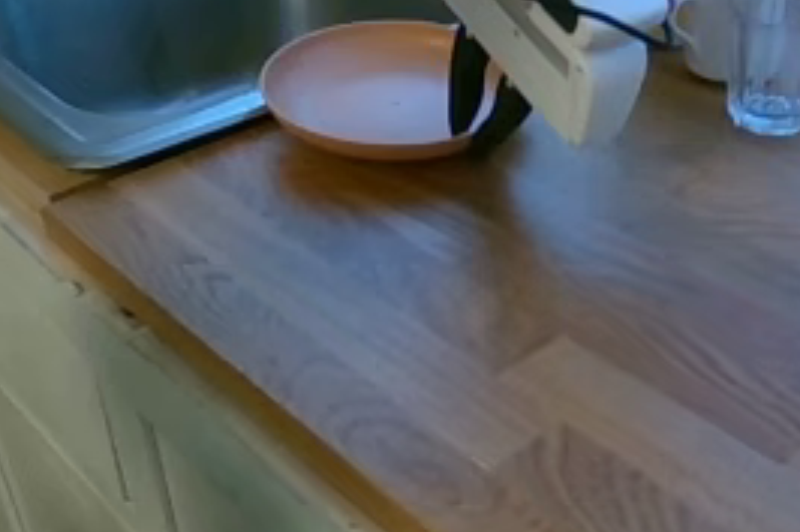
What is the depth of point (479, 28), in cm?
73.6
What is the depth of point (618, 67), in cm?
66.0
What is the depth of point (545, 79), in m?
0.699
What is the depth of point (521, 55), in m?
0.710
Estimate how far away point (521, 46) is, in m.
0.708
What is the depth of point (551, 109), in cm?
70.3
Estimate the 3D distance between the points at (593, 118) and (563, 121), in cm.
3.2
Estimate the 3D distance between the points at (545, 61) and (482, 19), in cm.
6.2
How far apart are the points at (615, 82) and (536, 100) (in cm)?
6.8
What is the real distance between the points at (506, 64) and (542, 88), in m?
0.035
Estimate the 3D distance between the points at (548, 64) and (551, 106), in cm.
2.6
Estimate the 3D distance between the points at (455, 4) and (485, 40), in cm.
3.5
